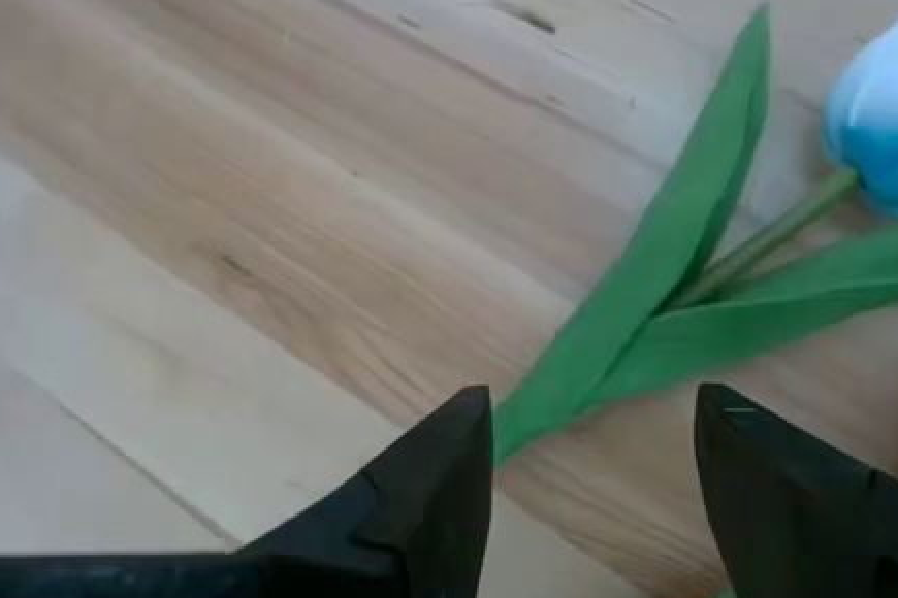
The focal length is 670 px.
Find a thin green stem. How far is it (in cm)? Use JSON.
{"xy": [822, 198], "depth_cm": 12.3}
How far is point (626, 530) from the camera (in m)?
0.137
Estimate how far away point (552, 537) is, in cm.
14.0
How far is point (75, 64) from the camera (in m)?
0.173
